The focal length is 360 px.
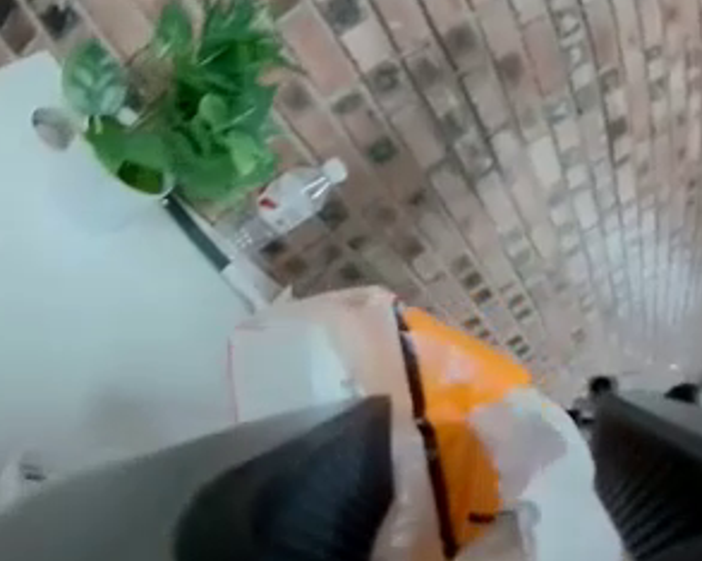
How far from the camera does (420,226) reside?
0.586 metres

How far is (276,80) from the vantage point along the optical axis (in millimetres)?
411

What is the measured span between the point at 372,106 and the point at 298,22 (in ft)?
0.456

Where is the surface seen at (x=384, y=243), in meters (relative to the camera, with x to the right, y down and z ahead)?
(0.054, -0.061, 0.600)

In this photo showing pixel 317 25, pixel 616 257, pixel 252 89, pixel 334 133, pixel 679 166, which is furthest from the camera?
pixel 616 257

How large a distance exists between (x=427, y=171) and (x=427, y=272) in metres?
0.208

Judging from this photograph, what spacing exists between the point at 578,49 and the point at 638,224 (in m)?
0.497

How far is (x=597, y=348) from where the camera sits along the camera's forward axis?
1048 millimetres

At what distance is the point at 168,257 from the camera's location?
1.411ft

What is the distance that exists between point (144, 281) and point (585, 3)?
25.92 inches

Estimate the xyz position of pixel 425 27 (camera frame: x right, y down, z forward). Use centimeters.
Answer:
(7.4, -31.0, 37.5)

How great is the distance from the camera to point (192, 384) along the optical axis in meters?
0.368

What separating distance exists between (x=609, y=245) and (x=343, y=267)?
61.7cm

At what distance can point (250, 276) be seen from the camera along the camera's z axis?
1.831 ft

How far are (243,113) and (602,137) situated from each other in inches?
22.91

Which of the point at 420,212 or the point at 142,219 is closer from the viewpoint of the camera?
the point at 142,219

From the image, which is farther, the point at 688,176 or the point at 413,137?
the point at 688,176

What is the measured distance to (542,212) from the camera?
0.597 meters

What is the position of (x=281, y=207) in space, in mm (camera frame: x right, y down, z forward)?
(-89, -89, 461)

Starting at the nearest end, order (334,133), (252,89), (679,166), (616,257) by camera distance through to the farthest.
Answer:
(252,89) < (334,133) < (679,166) < (616,257)

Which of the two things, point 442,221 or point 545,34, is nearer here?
point 545,34

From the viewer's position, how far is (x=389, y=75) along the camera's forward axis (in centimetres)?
41.6

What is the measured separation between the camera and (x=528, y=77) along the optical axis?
0.423m
